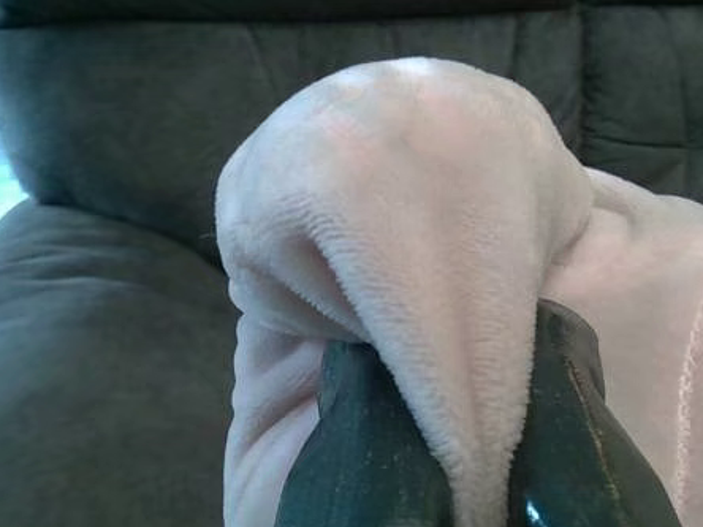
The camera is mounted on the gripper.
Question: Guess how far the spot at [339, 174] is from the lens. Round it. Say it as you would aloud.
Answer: Three inches

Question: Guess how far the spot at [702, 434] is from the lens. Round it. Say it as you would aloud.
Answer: Four inches

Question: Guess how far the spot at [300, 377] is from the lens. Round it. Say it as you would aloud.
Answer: Four inches

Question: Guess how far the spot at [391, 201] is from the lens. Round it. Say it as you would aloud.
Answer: Three inches

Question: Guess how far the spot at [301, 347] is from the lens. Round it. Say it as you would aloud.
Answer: Four inches

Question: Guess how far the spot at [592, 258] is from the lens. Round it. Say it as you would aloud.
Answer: Four inches

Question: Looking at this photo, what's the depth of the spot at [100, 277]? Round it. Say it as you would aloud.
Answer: Twenty-three inches

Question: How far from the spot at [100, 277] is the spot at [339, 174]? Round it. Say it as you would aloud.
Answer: Twenty-two inches

